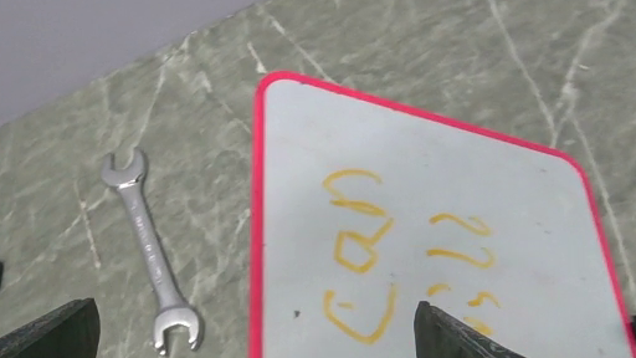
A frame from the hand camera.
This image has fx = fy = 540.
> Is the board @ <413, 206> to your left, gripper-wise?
no
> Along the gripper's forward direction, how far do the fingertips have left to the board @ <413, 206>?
15.5 centimetres
